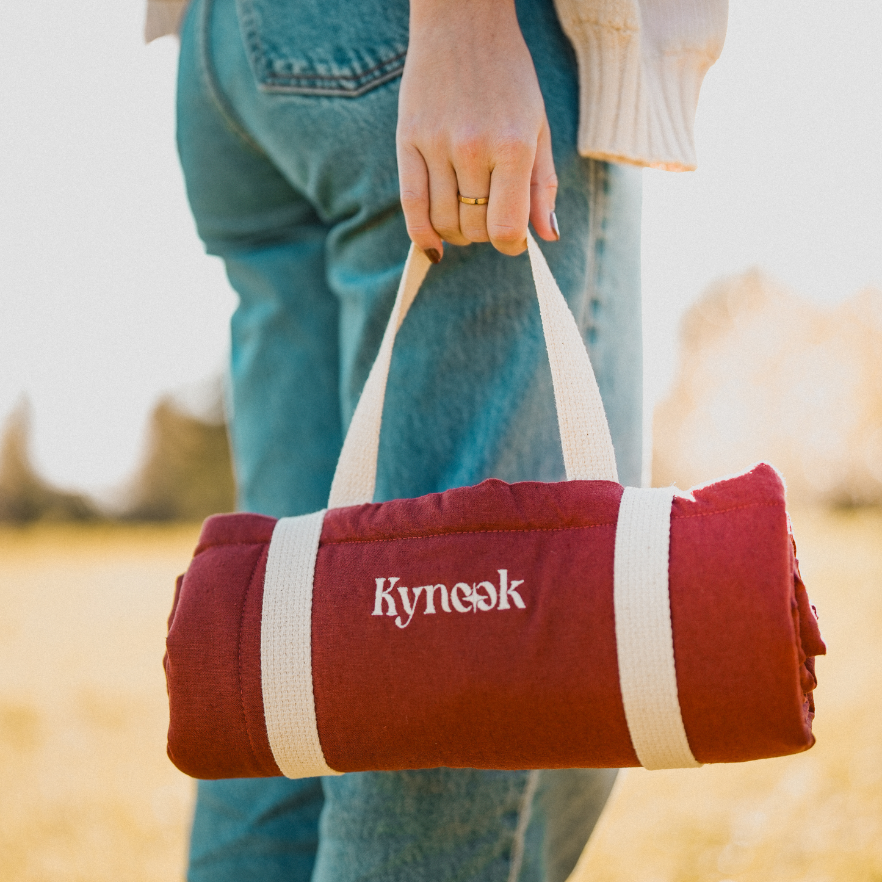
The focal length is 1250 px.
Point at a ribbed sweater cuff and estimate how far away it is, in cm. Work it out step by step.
Pixel: (636, 98)
Edge pixels: (580, 20), (685, 170)
Apparent span = sqrt((685 - 580)^2 + (170 - 20)^2) = 183 px
Real span ≈ 11.0 cm
Depth = focal length * real span / apparent span = 1250 * 11.0 / 183 = 75.1 cm
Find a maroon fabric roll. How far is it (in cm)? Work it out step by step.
Pixel: (497, 632)
Edge pixels: (166, 659), (814, 614)
Apparent span = sqrt((814 - 166)^2 + (659 - 614)^2) = 650 px
Real span ≈ 35.8 cm
Depth = focal length * real span / apparent span = 1250 * 35.8 / 650 = 68.8 cm
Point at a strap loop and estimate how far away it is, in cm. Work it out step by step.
Pixel: (564, 375)
Edge pixels: (352, 420), (592, 370)
Apparent span = sqrt((592 - 352)^2 + (420 - 370)^2) = 245 px
Real span ≈ 14.3 cm
Depth = focal length * real span / apparent span = 1250 * 14.3 / 245 = 73.0 cm
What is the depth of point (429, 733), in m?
0.691
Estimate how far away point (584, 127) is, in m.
0.749
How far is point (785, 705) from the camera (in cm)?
64.5
